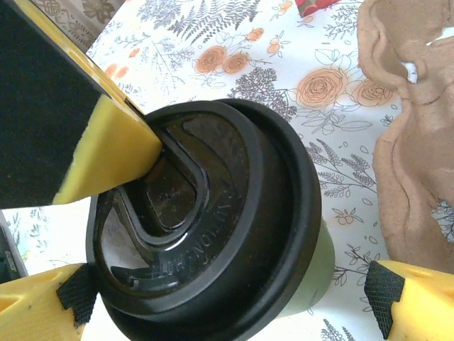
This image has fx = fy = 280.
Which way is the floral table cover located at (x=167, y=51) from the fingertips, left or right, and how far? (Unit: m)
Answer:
Something like 0.083 m to the left.
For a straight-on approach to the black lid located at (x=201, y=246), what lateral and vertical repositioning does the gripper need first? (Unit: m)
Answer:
Translate 0.009 m to the left and 0.018 m up.
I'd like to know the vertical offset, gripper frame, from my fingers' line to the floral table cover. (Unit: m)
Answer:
Just 0.059 m up.
